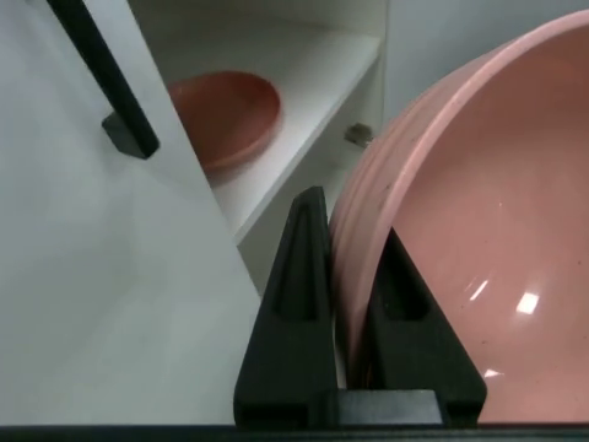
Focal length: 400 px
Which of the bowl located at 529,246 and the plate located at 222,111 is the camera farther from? The plate
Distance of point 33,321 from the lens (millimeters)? 198mm
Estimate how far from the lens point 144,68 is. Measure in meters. 0.215m
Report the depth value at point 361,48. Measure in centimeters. 54.3cm
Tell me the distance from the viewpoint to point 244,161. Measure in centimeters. 42.9cm
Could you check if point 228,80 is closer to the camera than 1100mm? Yes
